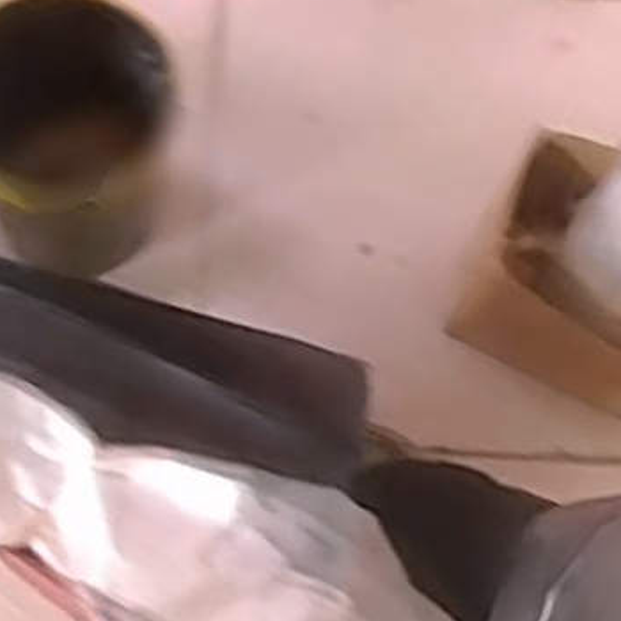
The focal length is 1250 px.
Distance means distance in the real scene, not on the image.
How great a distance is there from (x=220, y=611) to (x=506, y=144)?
82.1 cm

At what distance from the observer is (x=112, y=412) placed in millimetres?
896

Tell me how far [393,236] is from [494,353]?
172 millimetres

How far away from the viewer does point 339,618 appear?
0.826 metres

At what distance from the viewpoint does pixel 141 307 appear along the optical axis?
93.3 cm

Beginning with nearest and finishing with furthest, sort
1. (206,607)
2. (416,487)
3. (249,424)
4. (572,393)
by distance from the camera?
1. (206,607)
2. (249,424)
3. (416,487)
4. (572,393)

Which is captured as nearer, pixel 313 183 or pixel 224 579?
pixel 224 579

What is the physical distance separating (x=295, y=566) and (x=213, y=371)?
0.156 metres

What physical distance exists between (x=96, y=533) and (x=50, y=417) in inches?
3.33

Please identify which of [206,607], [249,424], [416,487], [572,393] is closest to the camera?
[206,607]

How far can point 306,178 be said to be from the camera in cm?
142.5

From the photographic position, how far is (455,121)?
146.7 cm

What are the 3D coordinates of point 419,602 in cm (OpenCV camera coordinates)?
(7.4, 20.0, 88.2)

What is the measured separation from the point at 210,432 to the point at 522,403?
1.883ft

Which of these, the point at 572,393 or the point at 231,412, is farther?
the point at 572,393

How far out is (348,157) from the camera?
1.436 metres

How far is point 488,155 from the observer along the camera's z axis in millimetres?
1458

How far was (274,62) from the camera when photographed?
142.8cm

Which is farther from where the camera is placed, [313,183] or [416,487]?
[313,183]

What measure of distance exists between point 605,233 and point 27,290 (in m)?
0.536

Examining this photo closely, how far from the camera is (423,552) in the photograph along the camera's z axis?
1.103m

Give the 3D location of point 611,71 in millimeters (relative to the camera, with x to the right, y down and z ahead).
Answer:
(364, -290, 1518)

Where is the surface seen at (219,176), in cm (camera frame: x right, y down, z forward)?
(-10.3, -15.1, 140.0)
